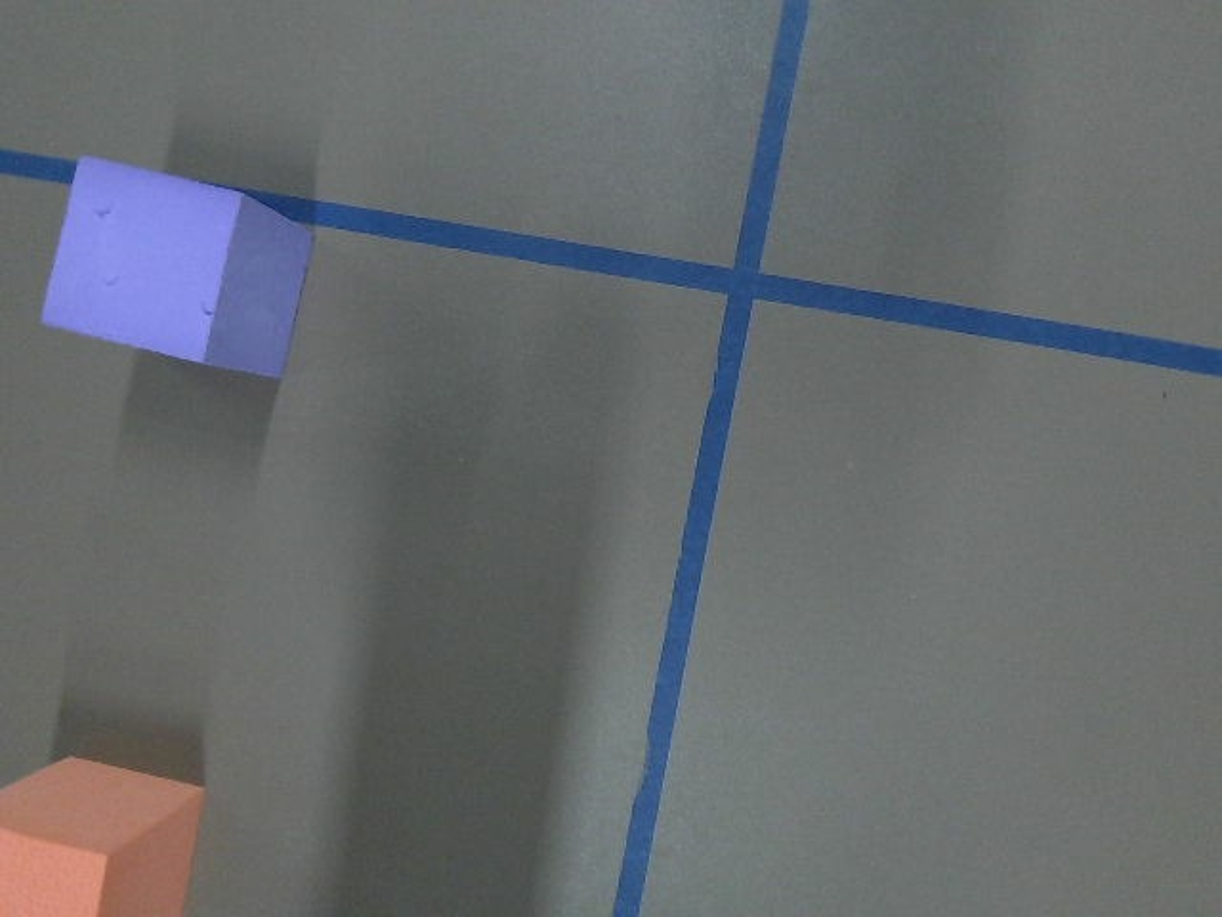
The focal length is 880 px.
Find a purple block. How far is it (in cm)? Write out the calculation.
Pixel: (176, 289)
Endpoints: (159, 352), (199, 181)
Size in pixels = √((199 - 159)² + (352 - 181)²) = 176 px
True size ≈ 6.0 cm
Depth = focal length × true size / size in pixels = 880 × 6.0 / 176 = 30.0 cm
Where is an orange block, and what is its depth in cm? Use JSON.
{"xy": [84, 841], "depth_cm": 30.6}
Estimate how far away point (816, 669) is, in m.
0.35
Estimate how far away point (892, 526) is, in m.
0.34
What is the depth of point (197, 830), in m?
0.36
